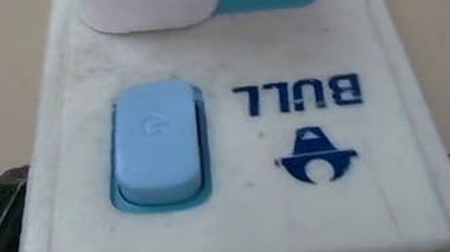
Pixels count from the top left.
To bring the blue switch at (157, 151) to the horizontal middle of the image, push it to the right.
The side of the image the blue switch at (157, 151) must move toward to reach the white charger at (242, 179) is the right.
